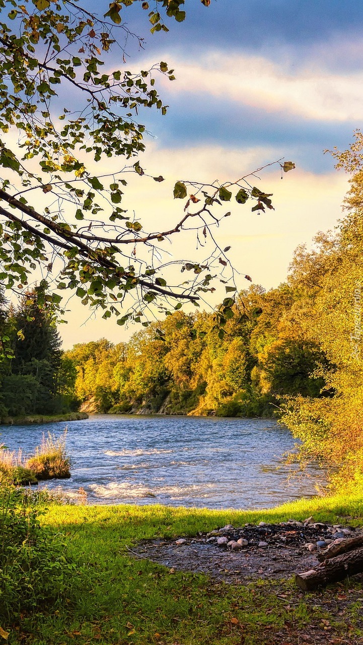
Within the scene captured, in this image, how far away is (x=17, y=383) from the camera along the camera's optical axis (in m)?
53.5

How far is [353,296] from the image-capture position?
15.6 metres

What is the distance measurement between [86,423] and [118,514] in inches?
1895

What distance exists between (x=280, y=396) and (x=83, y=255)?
15.5m

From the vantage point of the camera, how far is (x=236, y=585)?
6422mm

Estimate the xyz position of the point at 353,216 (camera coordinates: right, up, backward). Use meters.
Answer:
(5.48, 3.37, -15.80)

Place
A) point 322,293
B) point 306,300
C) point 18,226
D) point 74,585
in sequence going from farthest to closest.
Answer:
point 306,300 → point 322,293 → point 74,585 → point 18,226

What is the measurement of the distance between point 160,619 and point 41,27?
6.49 m

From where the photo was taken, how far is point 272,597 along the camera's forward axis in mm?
5980

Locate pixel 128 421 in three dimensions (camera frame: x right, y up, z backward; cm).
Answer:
(-651, -1218, -6091)

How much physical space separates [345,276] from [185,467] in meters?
10.7

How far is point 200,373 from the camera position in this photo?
262 ft

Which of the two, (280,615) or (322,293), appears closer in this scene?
(280,615)

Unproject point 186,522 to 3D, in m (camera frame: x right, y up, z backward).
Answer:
(0.10, -4.07, -10.05)

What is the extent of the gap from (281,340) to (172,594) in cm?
4534

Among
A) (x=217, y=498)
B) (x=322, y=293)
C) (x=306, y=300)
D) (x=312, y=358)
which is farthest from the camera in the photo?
(x=312, y=358)

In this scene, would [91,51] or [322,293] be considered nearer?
[91,51]

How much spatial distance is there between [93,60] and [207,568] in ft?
22.0

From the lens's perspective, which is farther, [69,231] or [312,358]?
[312,358]

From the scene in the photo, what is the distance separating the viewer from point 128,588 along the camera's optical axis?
6.05 meters

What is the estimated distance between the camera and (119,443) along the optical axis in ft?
108

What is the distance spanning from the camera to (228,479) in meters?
18.4

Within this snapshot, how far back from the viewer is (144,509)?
11711 mm
